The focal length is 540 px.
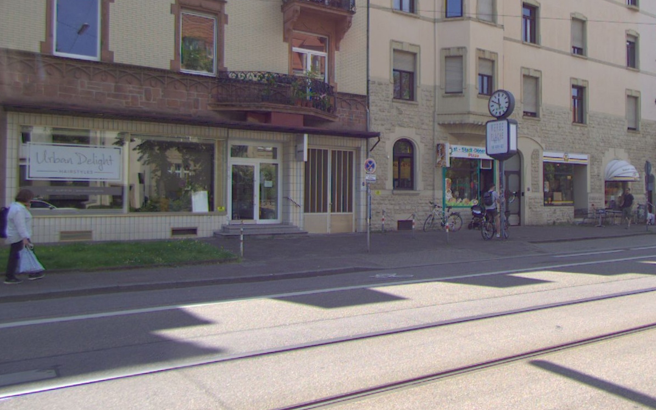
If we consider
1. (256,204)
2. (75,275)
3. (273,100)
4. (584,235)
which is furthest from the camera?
(584,235)

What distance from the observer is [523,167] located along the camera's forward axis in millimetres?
25219

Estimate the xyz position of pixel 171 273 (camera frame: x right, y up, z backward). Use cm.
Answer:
(-299, -127, -1082)

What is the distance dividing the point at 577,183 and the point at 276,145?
17.3m

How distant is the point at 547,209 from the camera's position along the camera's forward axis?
26075 mm

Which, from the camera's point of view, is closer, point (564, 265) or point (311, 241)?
point (564, 265)

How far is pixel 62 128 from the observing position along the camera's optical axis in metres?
16.5

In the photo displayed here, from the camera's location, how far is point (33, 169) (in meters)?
15.6

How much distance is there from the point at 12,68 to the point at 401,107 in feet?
43.1

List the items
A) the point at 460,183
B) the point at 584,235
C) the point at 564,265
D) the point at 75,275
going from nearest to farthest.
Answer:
the point at 75,275 < the point at 564,265 < the point at 584,235 < the point at 460,183

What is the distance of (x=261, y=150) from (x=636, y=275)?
1485 cm

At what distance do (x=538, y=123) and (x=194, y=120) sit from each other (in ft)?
55.4

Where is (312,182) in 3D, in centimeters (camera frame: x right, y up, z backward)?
(-53, 82, -2003)

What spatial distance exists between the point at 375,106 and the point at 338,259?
9.44 meters

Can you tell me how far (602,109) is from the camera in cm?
2844

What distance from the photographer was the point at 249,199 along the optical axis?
19.2m

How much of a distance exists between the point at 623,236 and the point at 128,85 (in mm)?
18728

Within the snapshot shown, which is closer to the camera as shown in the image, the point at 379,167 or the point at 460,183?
the point at 379,167

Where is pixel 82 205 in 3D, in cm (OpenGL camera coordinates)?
(-772, 0, -1795)

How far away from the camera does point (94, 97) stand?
53.3 feet

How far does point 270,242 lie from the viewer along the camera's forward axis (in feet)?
52.6

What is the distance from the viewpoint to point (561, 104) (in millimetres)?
26630

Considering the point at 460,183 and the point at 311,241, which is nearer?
the point at 311,241
